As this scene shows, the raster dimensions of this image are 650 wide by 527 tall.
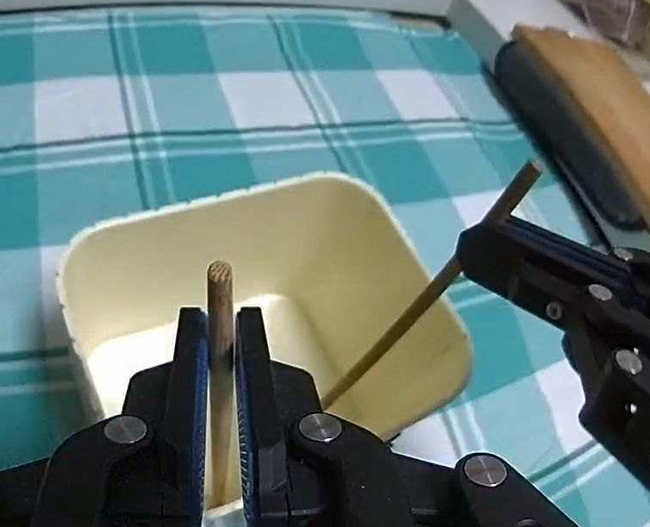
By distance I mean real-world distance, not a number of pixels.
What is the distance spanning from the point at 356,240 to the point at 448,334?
76 mm

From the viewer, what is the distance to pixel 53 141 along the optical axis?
0.371 meters

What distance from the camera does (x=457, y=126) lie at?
547 mm

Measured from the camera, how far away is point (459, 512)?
0.241 ft

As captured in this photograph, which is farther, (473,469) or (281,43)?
(281,43)

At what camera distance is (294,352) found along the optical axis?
1.141 ft

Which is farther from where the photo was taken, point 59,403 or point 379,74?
point 379,74

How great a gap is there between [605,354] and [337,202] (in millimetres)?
192

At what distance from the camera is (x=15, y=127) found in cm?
36.4

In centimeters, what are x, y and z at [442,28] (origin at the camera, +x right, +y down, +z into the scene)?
(17.2, -30.9, 66.5)

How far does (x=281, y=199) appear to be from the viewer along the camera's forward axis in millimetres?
264

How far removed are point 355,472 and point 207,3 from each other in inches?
21.97

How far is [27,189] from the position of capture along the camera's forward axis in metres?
0.342

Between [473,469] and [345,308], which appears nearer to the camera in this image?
[473,469]

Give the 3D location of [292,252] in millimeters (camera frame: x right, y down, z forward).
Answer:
(-19, -6, 315)

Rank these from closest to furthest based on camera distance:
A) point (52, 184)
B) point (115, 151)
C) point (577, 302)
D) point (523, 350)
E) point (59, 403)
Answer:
point (577, 302), point (59, 403), point (52, 184), point (115, 151), point (523, 350)

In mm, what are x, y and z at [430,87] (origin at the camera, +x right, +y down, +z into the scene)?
(125, -193, 572)

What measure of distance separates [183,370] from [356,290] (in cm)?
21.3

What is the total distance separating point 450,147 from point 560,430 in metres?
0.292

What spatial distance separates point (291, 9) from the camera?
563 mm

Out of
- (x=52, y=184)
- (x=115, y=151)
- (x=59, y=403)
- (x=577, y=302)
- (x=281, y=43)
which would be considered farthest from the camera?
(x=281, y=43)

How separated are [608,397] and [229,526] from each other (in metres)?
0.245

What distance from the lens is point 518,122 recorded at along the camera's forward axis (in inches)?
23.53
